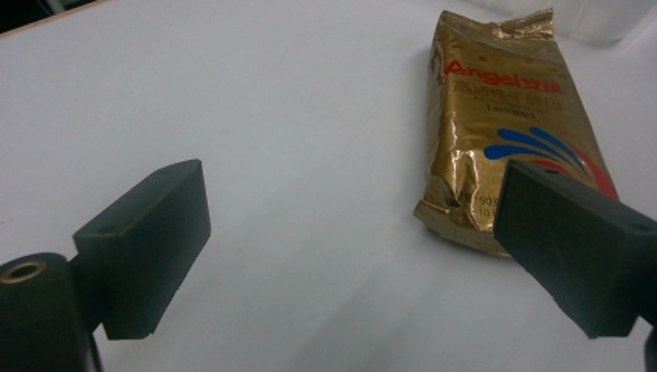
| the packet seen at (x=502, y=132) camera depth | 163 mm |
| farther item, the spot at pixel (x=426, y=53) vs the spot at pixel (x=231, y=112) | the spot at pixel (x=426, y=53) |
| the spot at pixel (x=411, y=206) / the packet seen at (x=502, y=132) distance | 57 mm |
